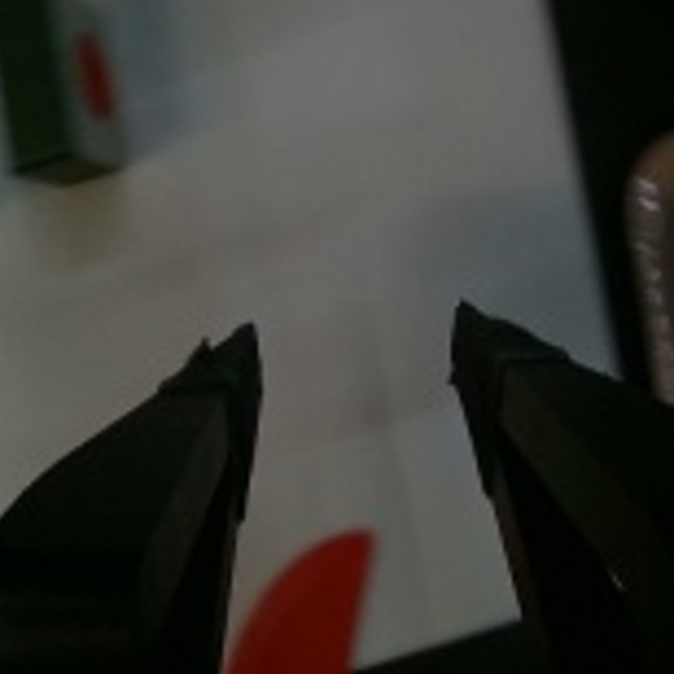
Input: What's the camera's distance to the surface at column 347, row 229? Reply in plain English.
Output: 8.1 inches.
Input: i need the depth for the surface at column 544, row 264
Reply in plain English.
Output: I'd estimate 8.0 inches.
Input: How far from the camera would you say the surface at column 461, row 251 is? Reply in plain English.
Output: I'd say 8.0 inches.
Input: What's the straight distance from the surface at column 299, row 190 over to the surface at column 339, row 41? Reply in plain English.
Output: Around 1.4 inches.
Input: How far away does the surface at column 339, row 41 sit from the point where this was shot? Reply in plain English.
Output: The surface at column 339, row 41 sits about 7.9 inches away.
